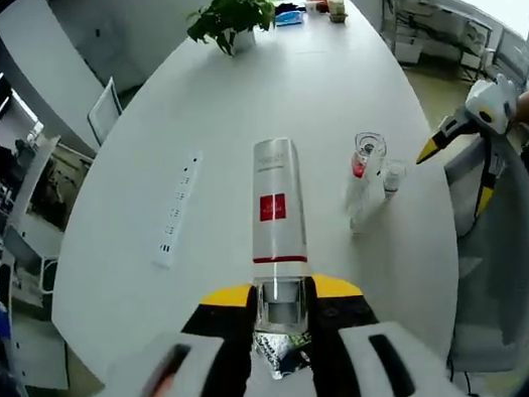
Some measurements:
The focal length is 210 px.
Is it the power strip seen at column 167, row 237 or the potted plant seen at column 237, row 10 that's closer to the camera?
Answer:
The power strip
